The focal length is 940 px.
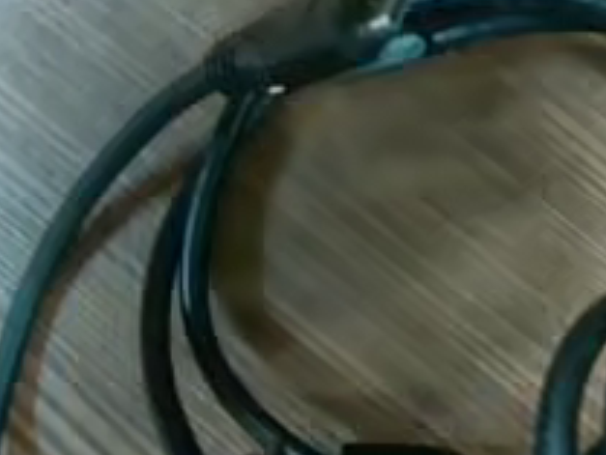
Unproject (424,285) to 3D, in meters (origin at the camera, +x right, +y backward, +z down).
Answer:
(0.025, -0.189, 0.011)

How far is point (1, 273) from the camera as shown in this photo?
0.21 m

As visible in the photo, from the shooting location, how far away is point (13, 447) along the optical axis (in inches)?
8.34

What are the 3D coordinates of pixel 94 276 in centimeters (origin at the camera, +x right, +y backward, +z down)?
(-4.3, -20.7, 1.0)

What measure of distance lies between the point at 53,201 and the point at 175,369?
0.04m

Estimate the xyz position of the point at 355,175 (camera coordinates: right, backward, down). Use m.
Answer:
(0.011, -0.193, -0.011)

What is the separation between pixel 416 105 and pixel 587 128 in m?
0.04

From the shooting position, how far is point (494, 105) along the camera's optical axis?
18.6cm

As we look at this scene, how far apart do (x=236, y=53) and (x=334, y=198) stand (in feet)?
0.12

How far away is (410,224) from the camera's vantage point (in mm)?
190

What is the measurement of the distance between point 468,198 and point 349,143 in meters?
0.03

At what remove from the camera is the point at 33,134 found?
0.21 metres

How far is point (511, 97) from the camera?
18.5cm

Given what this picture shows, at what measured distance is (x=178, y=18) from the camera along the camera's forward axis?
0.664 ft

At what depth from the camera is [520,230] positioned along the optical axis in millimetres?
184

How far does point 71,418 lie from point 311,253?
6.2 cm

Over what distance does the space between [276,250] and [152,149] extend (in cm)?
3.4

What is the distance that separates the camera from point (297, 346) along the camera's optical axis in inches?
7.72
